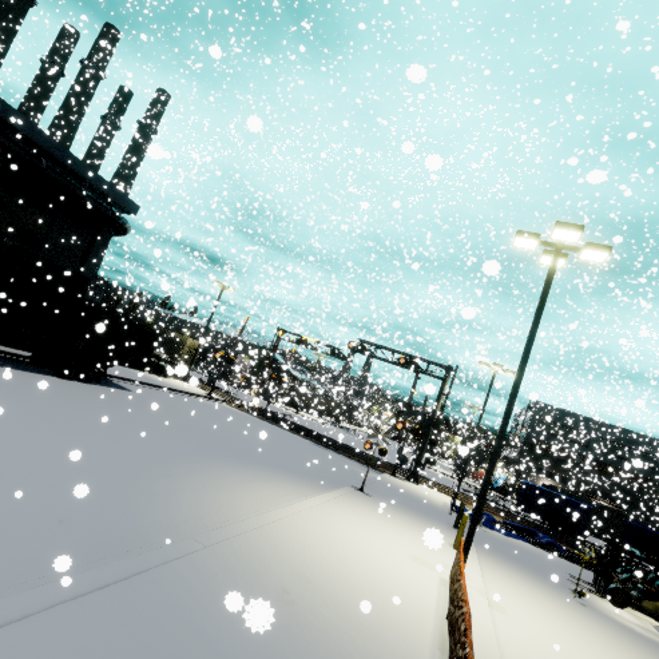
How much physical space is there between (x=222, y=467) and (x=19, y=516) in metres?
8.51

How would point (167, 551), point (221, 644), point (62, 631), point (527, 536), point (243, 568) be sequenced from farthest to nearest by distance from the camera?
point (527, 536), point (243, 568), point (167, 551), point (221, 644), point (62, 631)

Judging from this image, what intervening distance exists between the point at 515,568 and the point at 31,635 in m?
17.4

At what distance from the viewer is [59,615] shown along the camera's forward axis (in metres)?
4.25

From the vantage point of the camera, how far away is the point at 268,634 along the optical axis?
18.2 ft

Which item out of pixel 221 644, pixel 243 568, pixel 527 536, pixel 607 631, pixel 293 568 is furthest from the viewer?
pixel 527 536

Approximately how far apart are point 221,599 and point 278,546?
3.00m

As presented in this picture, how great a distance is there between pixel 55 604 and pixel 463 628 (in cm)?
523

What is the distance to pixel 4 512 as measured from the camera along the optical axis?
614cm

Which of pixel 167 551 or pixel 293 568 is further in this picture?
pixel 293 568

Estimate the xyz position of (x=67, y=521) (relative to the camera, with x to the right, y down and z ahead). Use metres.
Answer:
(-4.33, 3.18, 6.66)

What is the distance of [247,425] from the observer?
85.9 ft

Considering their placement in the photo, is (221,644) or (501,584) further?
(501,584)

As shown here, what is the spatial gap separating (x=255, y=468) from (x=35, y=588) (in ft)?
40.2

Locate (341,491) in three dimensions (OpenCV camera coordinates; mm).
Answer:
(376, 6479, 17177)

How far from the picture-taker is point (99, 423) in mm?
13568

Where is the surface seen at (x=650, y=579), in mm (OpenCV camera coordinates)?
(13124, 10387, 19073)

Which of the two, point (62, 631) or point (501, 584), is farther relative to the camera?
point (501, 584)

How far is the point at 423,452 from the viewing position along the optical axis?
3150 cm

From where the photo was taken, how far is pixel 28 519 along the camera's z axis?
624cm

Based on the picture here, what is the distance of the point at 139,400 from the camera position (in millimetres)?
21114

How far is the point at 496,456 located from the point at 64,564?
10739 mm

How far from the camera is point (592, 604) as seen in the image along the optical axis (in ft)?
53.0
